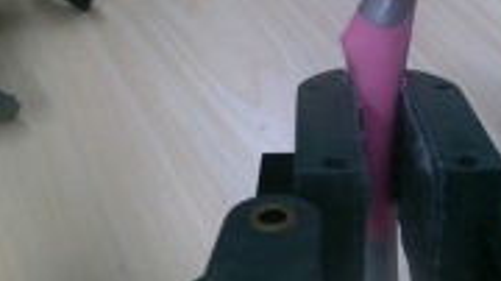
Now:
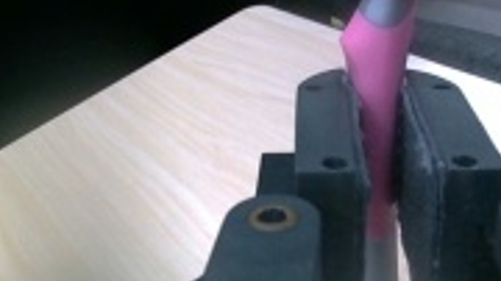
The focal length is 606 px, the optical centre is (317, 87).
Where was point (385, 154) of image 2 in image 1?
moved
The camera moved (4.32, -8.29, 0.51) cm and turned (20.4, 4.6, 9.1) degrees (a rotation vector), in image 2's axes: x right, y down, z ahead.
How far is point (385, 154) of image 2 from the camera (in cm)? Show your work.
Match in image 1: it moved, so can't triangulate
Depth ≈ 9.9 cm
